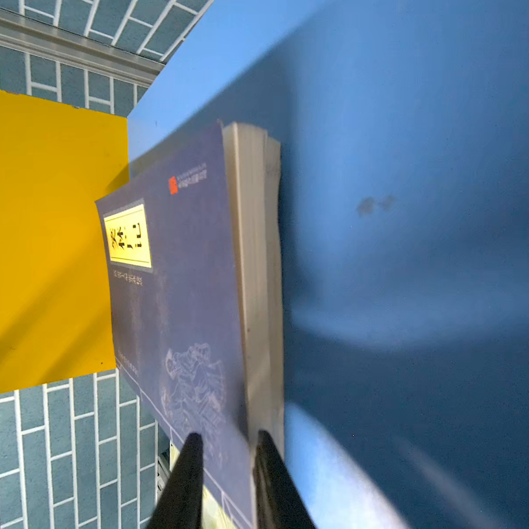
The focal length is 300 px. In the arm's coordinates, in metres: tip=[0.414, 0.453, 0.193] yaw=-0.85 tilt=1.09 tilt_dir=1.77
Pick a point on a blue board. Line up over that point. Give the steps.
Blue board: at (452, 118)
Spot straight below the gripper: (283, 424)
Error right in the image ≈ 0.052 m
Error up in the image ≈ 0.082 m
Image right, in the arm's axes = (cos(yaw), sin(yaw)) = (cos(-0.85), sin(-0.85)) = (0.660, -0.751)
Image up, in the arm's axes = (-sin(yaw), cos(yaw)) = (0.751, 0.660)
Move = error right * image right + error up * image up = 0.052 * (0.660, -0.751) + 0.082 * (0.751, 0.660) = (0.096, 0.015) m
Goal = tip + move = (0.414, 0.453) + (0.096, 0.015) = (0.510, 0.468) m
Length of the move = sqrt(0.096^2 + 0.015^2) = 0.097 m
Lined up already (within 0.02 m)? 0.097 >= 0.02, so no
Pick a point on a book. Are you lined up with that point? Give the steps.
Book: at (188, 223)
Spot straight below the gripper: (283, 424)
Error right in the image ≈ -0.024 m
Error up in the image ≈ 0.069 m
Image right, in the arm's axes = (cos(yaw), sin(yaw)) = (cos(-0.85), sin(-0.85)) = (0.660, -0.751)
Image up, in the arm's axes = (-sin(yaw), cos(yaw)) = (0.751, 0.660)
Move = error right * image right + error up * image up = -0.024 * (0.660, -0.751) + 0.069 * (0.751, 0.660) = (0.036, 0.064) m
Goal = tip + move = (0.414, 0.453) + (0.036, 0.064) = (0.450, 0.517) m
Length of the move = sqrt(0.036^2 + 0.064^2) = 0.073 m
Lined up (within 0.02 m)? 0.073 >= 0.02, so no
